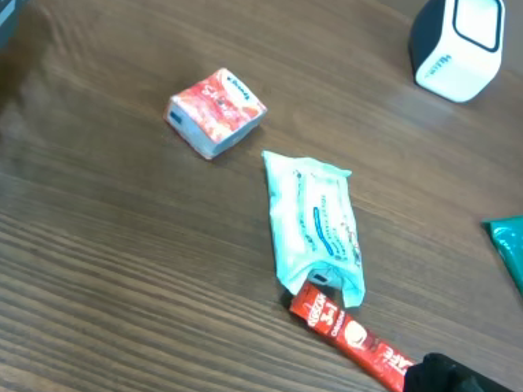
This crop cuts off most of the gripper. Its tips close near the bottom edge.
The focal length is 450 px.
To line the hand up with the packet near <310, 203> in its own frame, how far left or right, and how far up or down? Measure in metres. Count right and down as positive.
[+0.078, +0.065]
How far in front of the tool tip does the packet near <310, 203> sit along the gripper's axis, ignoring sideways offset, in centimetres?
23.6
